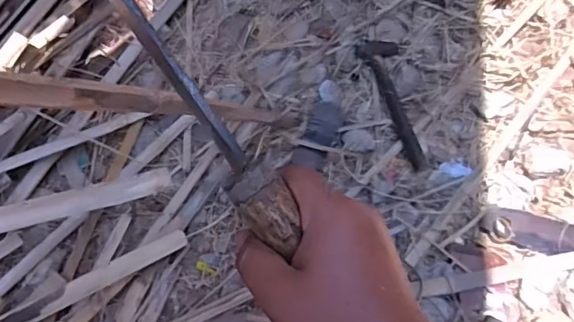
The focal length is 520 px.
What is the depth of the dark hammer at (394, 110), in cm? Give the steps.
Edges: (366, 40), (426, 168)
True size across the line of sight: about 22.0 cm
Size in the image = sqrt((426 - 366)^2 + (168 - 40)^2) = 141 px
Distance = focal length * true size / size in the image = 520 * 22.0 / 141 = 81.1 cm
